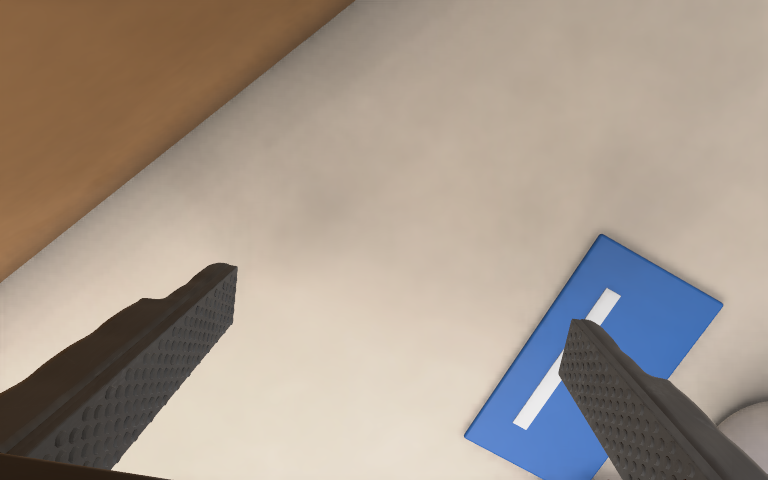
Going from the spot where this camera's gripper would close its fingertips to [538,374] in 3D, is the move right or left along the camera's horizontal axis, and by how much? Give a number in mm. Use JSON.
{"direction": "right", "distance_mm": 68}

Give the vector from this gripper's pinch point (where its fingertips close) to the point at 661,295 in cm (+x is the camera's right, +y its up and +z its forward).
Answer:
(12.1, 0.6, 3.7)

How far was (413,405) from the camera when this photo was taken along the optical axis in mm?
263

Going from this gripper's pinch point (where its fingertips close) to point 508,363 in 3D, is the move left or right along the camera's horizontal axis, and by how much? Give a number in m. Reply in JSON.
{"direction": "right", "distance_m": 0.054}

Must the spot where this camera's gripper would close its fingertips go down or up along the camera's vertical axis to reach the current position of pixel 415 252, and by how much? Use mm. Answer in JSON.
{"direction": "up", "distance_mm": 25}

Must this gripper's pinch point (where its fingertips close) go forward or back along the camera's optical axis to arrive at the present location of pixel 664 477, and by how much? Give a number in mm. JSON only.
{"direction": "back", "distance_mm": 79}

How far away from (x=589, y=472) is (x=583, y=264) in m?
0.108

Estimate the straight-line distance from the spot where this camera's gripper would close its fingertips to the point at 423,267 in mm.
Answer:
46

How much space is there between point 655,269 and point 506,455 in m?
0.115

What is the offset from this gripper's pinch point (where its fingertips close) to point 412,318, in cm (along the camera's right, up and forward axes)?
(0.7, -0.6, 4.7)

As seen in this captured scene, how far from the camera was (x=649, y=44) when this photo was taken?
0.222 meters

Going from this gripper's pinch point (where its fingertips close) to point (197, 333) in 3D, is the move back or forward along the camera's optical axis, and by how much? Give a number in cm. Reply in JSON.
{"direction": "back", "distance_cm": 4.1}

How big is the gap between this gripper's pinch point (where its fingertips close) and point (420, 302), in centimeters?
4.6

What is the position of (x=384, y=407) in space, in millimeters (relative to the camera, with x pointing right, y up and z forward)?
(0, -83, 264)

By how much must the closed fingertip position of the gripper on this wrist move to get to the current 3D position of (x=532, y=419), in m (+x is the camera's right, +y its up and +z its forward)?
(0.066, -0.056, 0.052)

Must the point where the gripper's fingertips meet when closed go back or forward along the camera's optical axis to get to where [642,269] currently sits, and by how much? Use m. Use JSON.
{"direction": "forward", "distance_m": 0.035}

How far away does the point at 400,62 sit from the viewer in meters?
0.227

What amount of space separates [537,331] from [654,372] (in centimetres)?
6.0

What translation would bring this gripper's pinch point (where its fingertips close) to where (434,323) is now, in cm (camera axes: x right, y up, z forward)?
(1.8, -0.9, 4.7)

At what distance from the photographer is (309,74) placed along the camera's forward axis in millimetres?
229
